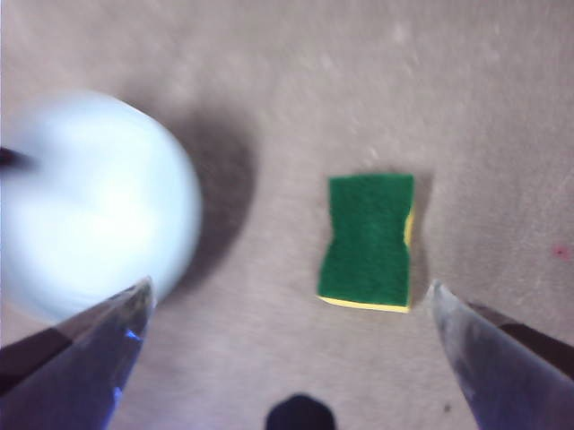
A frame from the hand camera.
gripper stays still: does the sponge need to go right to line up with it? no
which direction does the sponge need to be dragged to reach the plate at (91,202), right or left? left
